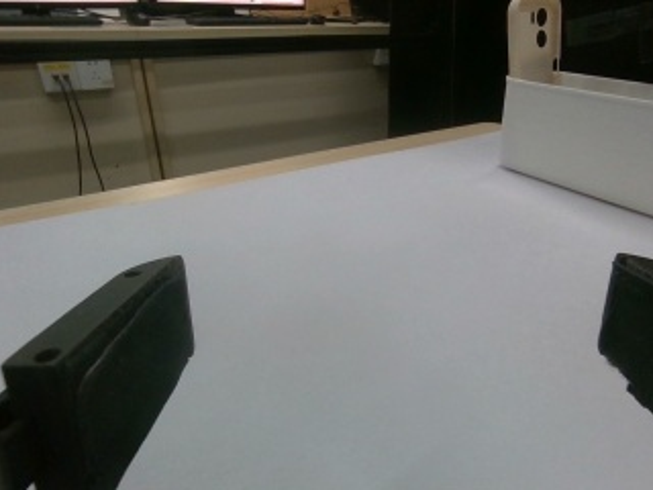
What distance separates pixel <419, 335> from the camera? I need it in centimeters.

approximately 24.3 centimeters

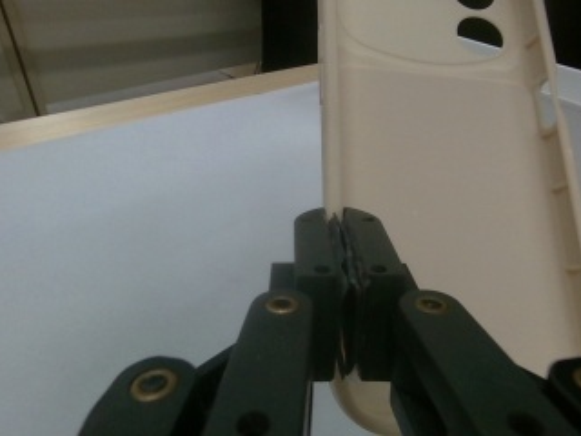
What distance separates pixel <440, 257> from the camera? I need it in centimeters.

approximately 10.6 centimeters

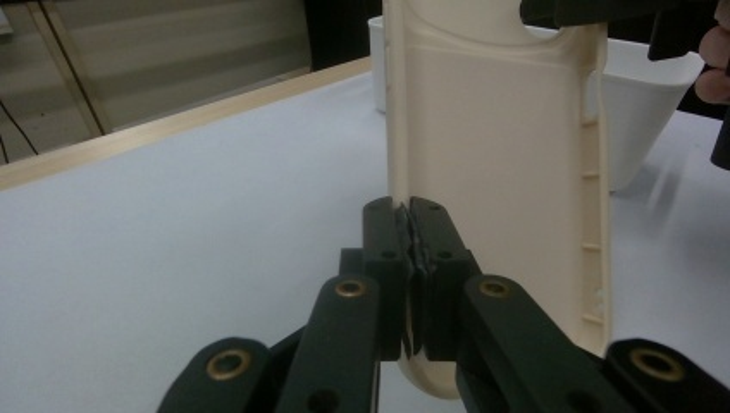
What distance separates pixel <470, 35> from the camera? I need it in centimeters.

approximately 13.3 centimeters

